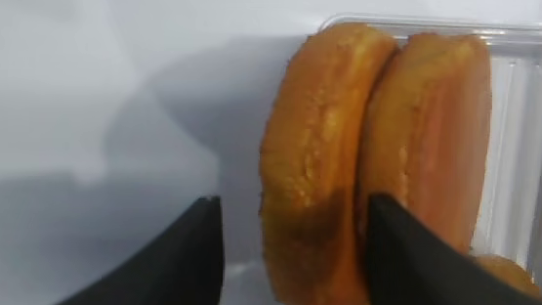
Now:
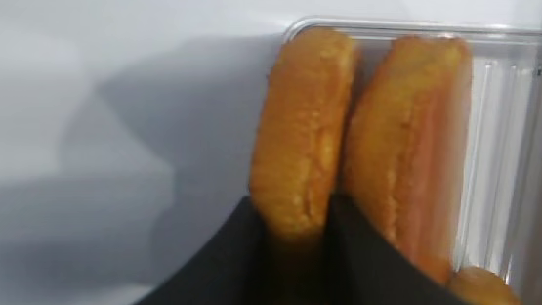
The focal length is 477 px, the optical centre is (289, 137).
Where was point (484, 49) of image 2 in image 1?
[508, 48]
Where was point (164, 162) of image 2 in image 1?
[208, 151]
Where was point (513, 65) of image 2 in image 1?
[536, 64]
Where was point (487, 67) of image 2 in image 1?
[511, 66]
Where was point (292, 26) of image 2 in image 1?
[324, 24]
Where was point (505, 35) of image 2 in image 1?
[528, 35]
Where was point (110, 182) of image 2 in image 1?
[161, 168]
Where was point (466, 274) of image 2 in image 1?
[488, 259]
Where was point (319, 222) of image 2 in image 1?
moved
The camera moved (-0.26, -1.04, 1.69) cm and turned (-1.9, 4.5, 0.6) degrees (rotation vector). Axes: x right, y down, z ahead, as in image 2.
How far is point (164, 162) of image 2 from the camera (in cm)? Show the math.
Same point in image 1: (208, 151)
Lens distortion: small
Without the rotation = (208, 151) rotated by (1.9, -4.5, -0.6) degrees = (169, 136)
Disparity in y = 136 - 162 = -26 px
Pixels from centre = 136 - 137 = -1 px
Depth = (focal length · move down - pixels from centre · move ahead) / disparity = (477 · (-1.04) - (-1) · 1.69) / (-26) = (-496.08 - (-1.69)) / (-26) = -494.39 / (-26) = 19.0 cm
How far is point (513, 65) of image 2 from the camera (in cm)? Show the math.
Same point in image 1: (536, 64)
Lens distortion: small
Without the rotation = (536, 64) rotated by (1.9, -4.5, -0.6) degrees = (491, 48)
Disparity in x = 491 - 513 = -22 px
Pixels from centre = 491 - 289 = 202 px
Depth = (focal length · move right - pixels from centre · move ahead) / disparity = (477 · (-0.26) - 202 · 1.69) / (-22) = (-124.02 - 341.38) / (-22) = -465.4 / (-22) = 21.2 cm
